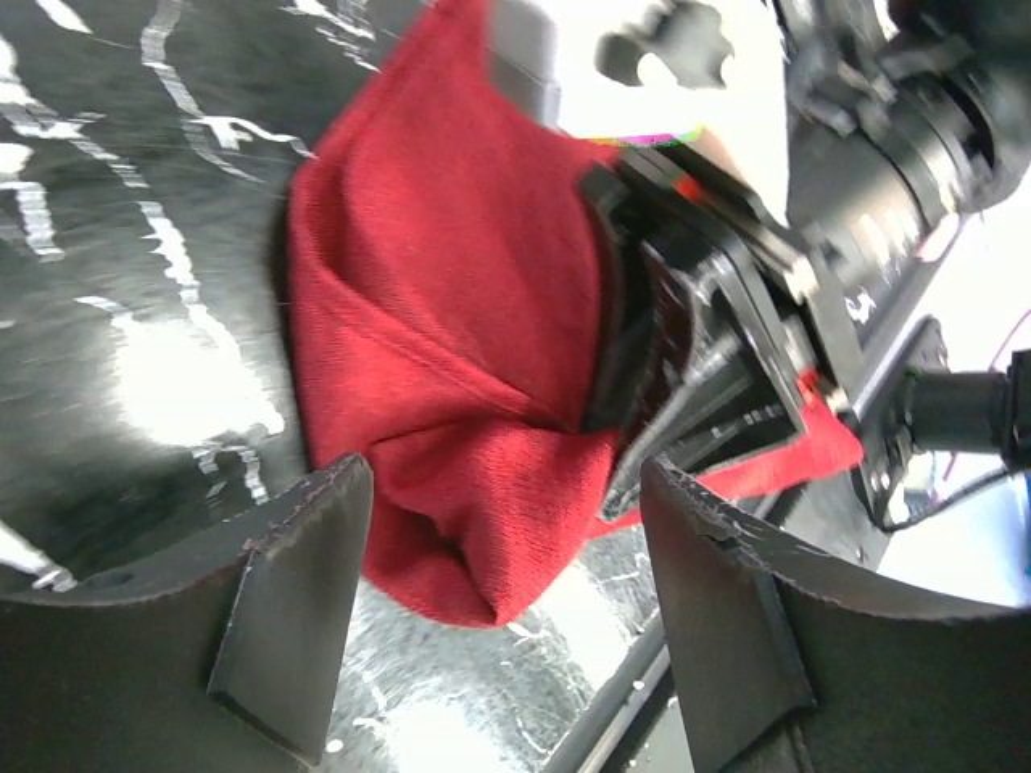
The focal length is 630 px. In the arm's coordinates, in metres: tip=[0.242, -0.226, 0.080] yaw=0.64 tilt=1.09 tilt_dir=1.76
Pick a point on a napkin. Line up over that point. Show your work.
Napkin: pixel (437, 533)
Where the gripper would land: (389, 462)
Offset right in the picture ≈ 0.012 m
Offset up in the picture ≈ -0.022 m
Picture right, in the arm's axes = (cos(yaw), sin(yaw)) = (cos(0.64), sin(0.64)) = (0.802, 0.597)
Picture up, in the arm's axes = (-sin(yaw), cos(yaw)) = (-0.597, 0.802)
Move = offset right · picture right + offset up · picture up = 0.012 · (0.802, 0.597) + (-0.022) · (-0.597, 0.802) = (0.023, -0.010) m
New position = tip + move = (0.242, -0.226) + (0.023, -0.010) = (0.265, -0.236) m
Distance to move = √(0.023² + (-0.010)²) = 0.025 m
Lined up before the move (within 0.02 m)? 0.025 ≥ 0.02, so no
